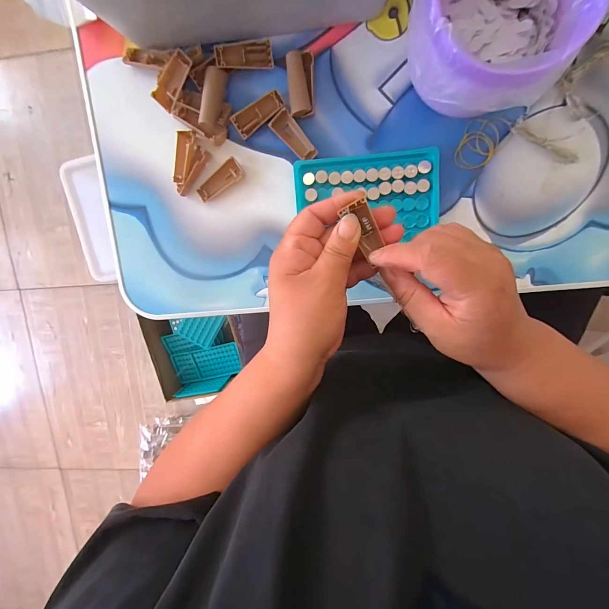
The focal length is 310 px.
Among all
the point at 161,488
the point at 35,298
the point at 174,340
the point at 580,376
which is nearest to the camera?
the point at 580,376

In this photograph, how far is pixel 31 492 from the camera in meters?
1.120

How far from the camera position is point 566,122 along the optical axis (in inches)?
10.60

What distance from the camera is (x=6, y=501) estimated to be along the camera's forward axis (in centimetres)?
115.3

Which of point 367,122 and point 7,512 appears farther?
point 7,512

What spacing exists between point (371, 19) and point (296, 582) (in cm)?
40.8

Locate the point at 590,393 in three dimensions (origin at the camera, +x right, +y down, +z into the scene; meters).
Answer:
(0.200, 0.062, 0.217)

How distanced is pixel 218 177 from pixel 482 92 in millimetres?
225

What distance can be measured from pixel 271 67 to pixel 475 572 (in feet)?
1.272

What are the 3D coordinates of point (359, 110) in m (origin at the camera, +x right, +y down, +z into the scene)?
(0.050, -0.179, 0.285)

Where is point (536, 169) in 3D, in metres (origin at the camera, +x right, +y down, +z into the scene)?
(0.209, -0.121, 0.279)

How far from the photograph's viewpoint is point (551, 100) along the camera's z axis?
0.269m

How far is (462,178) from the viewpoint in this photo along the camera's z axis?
28.6 cm

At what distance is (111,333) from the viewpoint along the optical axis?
923mm

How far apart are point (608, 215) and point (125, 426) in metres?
1.194

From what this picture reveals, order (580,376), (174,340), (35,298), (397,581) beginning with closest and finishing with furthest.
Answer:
(397,581), (580,376), (174,340), (35,298)

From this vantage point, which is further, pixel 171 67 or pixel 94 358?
pixel 94 358

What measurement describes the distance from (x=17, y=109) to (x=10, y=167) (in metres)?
0.149

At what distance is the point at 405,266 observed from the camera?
197 mm

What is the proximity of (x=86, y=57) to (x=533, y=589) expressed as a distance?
1.690 feet

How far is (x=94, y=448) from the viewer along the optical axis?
1.024 m

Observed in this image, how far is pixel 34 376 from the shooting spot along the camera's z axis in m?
0.975
